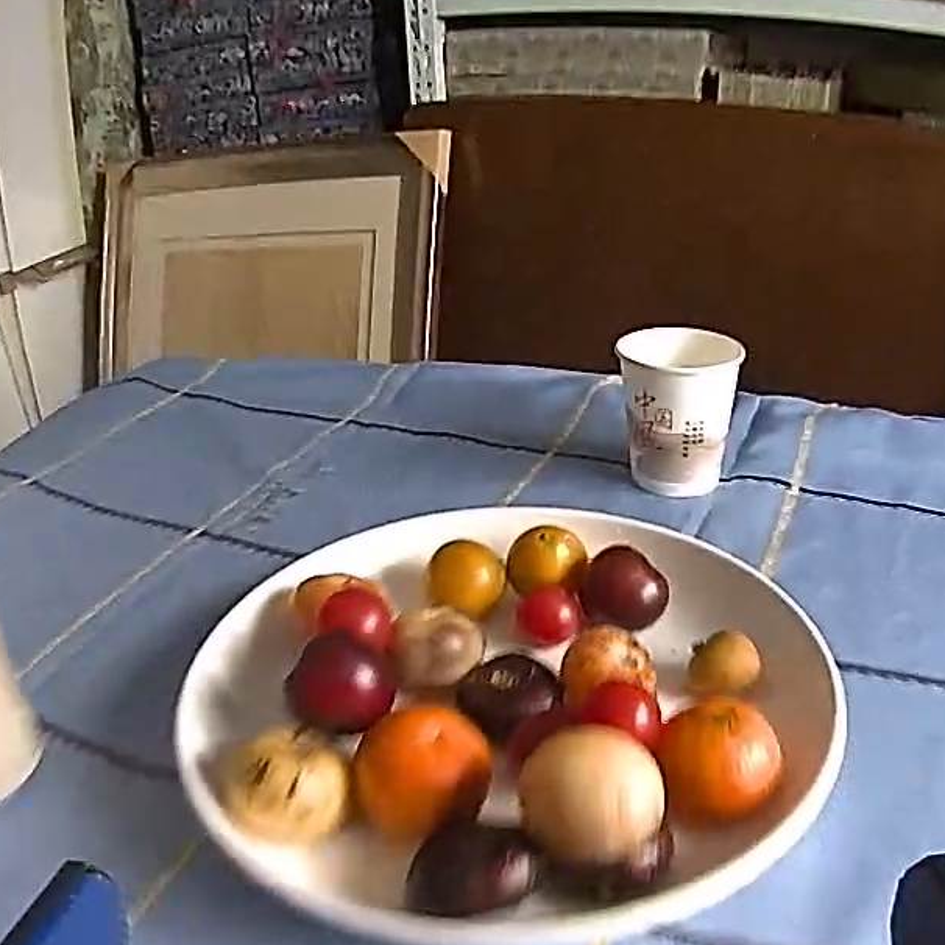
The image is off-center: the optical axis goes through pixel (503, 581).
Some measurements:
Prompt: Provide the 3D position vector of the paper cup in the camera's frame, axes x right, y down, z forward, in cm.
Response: 8.8, -12.1, 50.9

